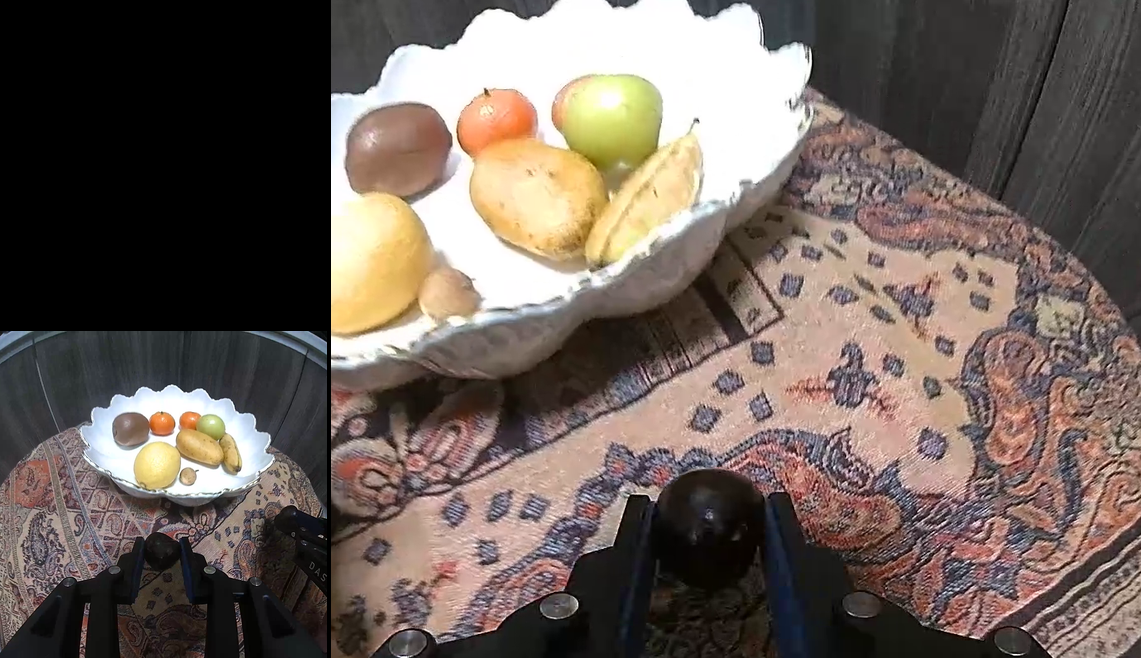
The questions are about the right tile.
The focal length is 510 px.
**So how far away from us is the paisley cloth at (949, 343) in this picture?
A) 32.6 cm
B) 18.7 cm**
B

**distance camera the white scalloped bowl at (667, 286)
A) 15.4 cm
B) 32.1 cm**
A

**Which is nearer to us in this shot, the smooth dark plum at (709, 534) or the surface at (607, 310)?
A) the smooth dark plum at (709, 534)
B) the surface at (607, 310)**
A

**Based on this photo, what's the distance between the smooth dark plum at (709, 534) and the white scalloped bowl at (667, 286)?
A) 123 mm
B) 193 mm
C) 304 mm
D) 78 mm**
D

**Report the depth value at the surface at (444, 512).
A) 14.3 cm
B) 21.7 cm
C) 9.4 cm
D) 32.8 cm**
A

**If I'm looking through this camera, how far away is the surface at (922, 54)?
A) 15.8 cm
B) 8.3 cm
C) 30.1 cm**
C

